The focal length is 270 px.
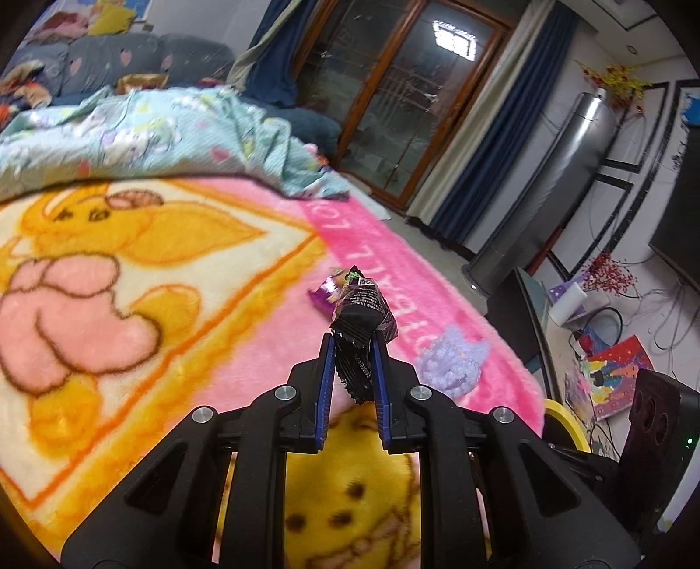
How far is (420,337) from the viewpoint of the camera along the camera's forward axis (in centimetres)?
27.3

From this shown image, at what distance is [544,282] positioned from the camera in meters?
1.504

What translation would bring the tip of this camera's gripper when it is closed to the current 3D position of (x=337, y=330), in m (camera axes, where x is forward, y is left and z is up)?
(-0.012, 0.005, 0.012)

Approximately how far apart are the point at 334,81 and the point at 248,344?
104.15 inches

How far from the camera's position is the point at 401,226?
6.793 ft

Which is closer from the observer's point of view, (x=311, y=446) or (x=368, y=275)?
(x=311, y=446)

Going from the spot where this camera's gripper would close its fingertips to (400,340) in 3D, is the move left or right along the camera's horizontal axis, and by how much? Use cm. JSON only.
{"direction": "right", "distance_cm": 5.0}

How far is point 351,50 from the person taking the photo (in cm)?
181.4

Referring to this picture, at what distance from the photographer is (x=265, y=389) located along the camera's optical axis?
0.161 m

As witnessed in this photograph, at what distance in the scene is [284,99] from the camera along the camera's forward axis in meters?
1.854

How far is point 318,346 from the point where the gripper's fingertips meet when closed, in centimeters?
8.5

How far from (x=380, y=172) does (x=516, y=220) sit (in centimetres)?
130.1

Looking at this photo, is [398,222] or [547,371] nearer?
[547,371]

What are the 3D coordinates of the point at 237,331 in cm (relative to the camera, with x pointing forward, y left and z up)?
(18.5, 8.3, -3.9)

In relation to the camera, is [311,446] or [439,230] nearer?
[311,446]

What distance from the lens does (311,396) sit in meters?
0.077

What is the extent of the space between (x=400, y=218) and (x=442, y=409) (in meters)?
2.219

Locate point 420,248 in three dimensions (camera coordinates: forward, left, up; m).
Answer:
(1.906, -0.511, 0.218)

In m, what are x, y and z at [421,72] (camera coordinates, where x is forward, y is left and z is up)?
(1.783, -0.631, 1.802)

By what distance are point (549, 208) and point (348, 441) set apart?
1921 millimetres

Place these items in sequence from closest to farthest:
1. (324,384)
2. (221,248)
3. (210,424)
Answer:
(210,424), (324,384), (221,248)

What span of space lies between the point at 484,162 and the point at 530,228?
58.3 cm

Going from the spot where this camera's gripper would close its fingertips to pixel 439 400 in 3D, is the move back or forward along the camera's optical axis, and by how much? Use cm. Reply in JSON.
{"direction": "back", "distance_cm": 5.7}

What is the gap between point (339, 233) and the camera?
1.204 feet

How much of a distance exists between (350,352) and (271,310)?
11.7 centimetres

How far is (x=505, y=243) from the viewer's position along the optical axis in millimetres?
1637

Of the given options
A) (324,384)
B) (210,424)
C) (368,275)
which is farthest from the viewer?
(368,275)
